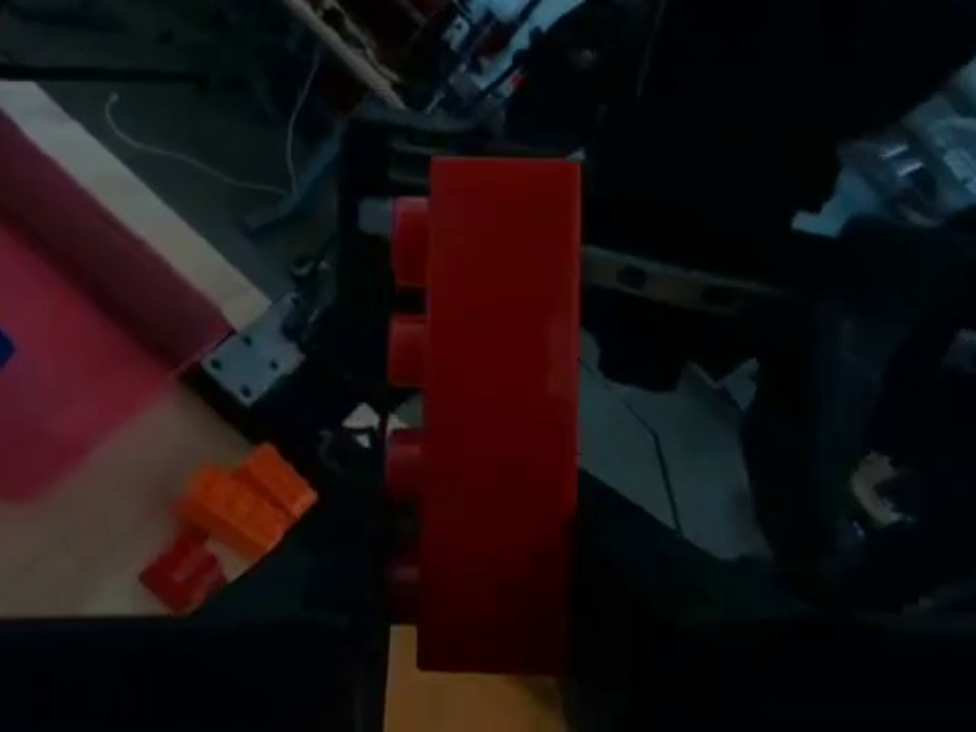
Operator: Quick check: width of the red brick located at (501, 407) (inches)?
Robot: 0.7 inches
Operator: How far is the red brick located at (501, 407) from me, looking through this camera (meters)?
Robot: 0.082 meters
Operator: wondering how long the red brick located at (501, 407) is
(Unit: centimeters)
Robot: 6.5 centimeters
